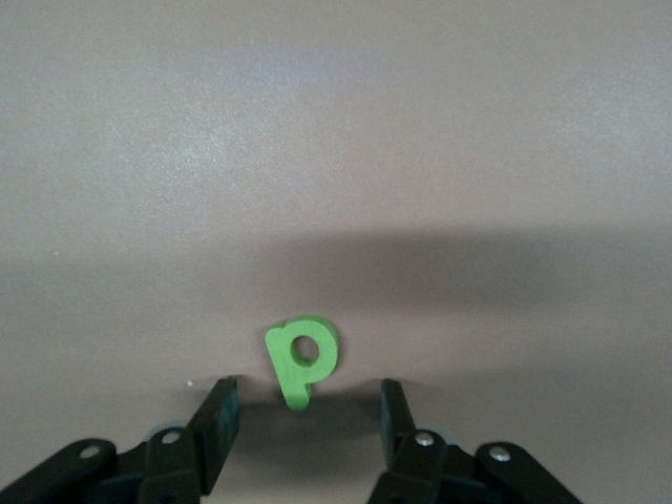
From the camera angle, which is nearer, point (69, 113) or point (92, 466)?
point (92, 466)

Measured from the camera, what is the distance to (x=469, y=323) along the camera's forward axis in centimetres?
15.3

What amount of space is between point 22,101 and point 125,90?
0.130ft

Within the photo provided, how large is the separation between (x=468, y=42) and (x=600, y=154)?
0.062 m

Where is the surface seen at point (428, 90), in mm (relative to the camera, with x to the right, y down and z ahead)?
(32, -58, 145)

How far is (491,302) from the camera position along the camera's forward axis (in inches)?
5.97

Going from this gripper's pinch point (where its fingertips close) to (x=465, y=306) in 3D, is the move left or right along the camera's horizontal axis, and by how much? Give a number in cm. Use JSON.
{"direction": "right", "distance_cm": 5.8}

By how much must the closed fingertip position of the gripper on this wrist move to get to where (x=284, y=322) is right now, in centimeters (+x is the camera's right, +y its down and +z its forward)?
(-1.0, -3.4, -1.0)

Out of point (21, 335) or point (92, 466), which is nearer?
point (92, 466)

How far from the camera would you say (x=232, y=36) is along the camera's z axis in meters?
0.145

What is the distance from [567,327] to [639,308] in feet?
0.089

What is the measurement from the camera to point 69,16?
0.147 metres

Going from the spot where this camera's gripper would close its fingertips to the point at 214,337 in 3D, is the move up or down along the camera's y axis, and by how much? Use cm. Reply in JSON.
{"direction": "up", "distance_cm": 2.7}

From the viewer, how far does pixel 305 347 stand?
0.155 metres

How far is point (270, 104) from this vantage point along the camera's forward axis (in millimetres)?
147

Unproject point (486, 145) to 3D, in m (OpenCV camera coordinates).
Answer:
(0.053, -0.039, 0.146)

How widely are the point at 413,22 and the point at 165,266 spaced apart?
127 mm

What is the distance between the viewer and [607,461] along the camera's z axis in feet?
0.513

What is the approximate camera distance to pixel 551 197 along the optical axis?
0.147 m

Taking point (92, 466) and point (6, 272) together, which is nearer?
point (92, 466)

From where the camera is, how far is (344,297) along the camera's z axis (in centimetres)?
15.4

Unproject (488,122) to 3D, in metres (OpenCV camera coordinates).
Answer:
(0.054, -0.047, 0.145)

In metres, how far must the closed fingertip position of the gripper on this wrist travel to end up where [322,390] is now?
0.010

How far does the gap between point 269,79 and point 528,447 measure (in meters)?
0.171

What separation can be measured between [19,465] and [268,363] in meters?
0.114
